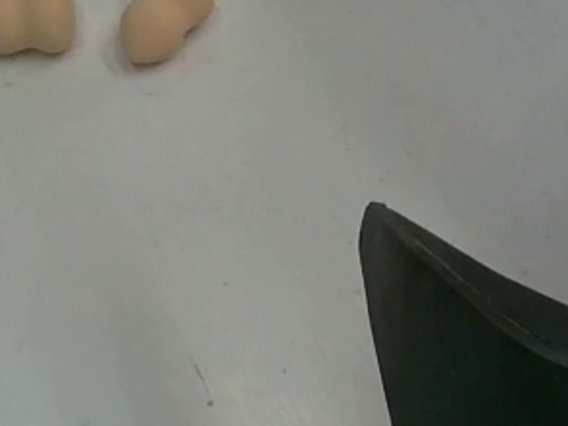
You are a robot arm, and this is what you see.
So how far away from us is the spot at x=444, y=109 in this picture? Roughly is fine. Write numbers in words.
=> four hundred two millimetres
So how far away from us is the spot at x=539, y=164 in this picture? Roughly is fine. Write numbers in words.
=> three hundred ninety-eight millimetres
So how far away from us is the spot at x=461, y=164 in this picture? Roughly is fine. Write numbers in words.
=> three hundred ninety-two millimetres
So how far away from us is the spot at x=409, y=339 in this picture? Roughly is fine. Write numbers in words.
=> one hundred twenty-eight millimetres
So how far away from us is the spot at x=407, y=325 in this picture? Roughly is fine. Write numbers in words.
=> one hundred twenty-nine millimetres
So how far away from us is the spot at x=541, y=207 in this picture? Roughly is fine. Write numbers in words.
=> three hundred eighty-nine millimetres
